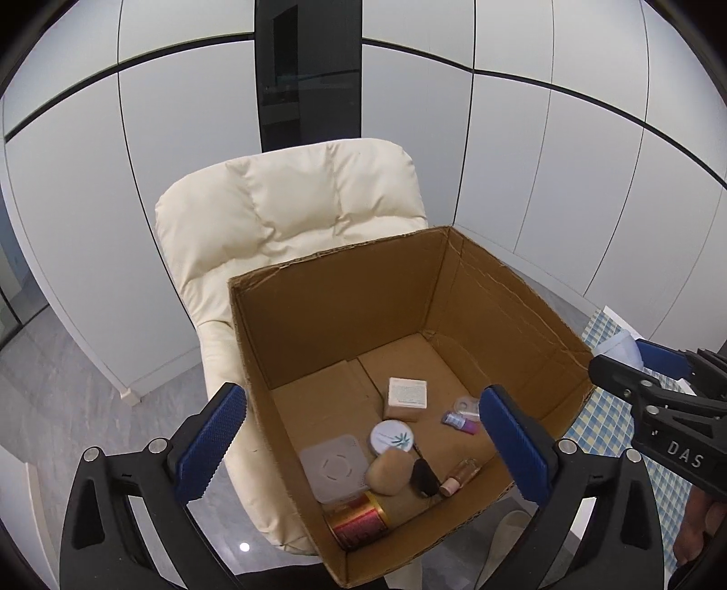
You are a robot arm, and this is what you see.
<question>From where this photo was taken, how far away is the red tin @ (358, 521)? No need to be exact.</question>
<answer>23 cm</answer>
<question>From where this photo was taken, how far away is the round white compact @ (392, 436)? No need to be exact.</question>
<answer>34 cm</answer>
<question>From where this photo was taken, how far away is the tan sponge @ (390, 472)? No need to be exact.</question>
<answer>28 cm</answer>
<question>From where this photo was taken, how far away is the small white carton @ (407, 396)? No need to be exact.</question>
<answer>35 cm</answer>
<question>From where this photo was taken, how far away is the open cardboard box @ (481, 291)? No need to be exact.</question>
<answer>35 cm</answer>
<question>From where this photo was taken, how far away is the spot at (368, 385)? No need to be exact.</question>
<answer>42 cm</answer>
